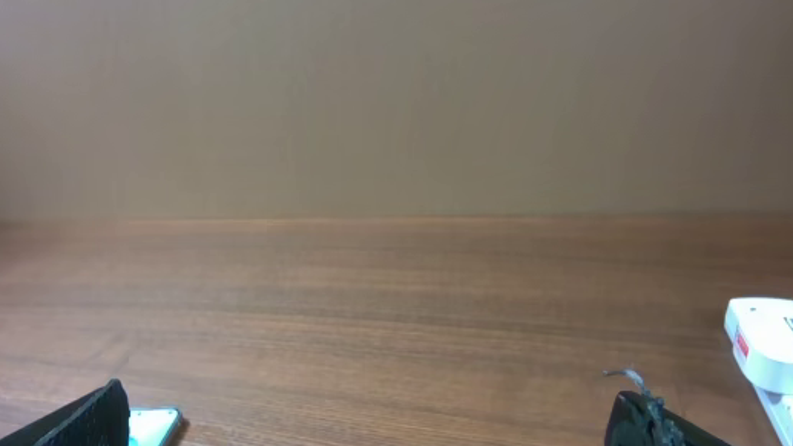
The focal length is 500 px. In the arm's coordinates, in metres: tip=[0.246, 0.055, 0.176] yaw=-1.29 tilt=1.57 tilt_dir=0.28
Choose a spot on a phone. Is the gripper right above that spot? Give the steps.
Phone: pixel (154, 423)
Where the gripper would land: below the image
Error right in the image ≈ -0.181 m
Error up in the image ≈ 0.193 m
Image right, in the arm's axes = (cos(yaw), sin(yaw)) = (cos(-1.29), sin(-1.29)) = (0.277, -0.961)
Image up, in the arm's axes = (-sin(yaw), cos(yaw)) = (0.961, 0.277)
Move = error right × image right + error up × image up = -0.181 × (0.277, -0.961) + 0.193 × (0.961, 0.277) = (0.135, 0.227) m
Target = tip + move = (0.246, 0.055) + (0.135, 0.227) = (0.381, 0.282) m
Distance to move = √(0.135² + 0.227²) = 0.264 m
Lined up (within 0.02 m)? 0.264 ≥ 0.02, so no
